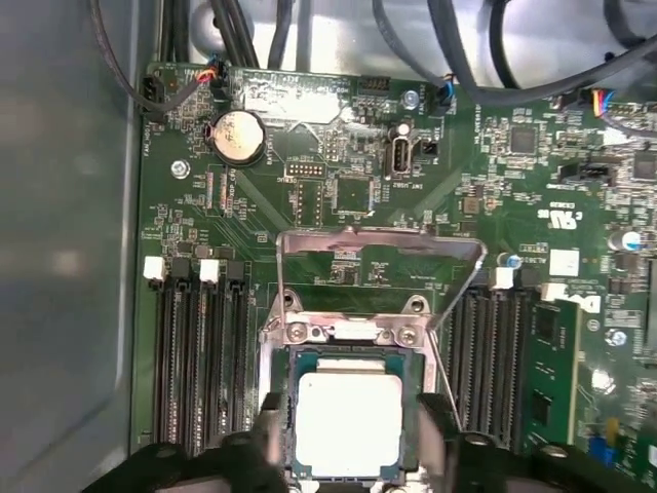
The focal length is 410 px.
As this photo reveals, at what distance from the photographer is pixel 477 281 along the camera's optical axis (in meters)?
0.167

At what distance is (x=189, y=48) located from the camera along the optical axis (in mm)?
185

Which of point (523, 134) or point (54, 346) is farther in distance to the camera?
point (523, 134)

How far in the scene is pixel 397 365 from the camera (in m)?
0.172

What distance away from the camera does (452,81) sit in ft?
0.505

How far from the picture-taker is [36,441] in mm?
113

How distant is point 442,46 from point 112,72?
0.361ft

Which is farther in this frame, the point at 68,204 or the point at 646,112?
the point at 646,112

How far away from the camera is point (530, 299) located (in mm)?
174

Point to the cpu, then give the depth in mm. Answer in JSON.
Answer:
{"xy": [349, 419], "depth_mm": 169}

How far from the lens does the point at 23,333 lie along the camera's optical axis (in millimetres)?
104

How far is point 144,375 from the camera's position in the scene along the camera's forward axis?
0.554 ft

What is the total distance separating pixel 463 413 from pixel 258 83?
0.548 feet

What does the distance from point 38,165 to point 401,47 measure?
0.110 meters

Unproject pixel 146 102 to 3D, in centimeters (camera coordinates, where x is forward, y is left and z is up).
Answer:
(15.1, 6.7, 5.6)

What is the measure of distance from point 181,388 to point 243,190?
0.286 ft

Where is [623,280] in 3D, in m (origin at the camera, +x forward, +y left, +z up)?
(0.183, -0.135, -0.013)
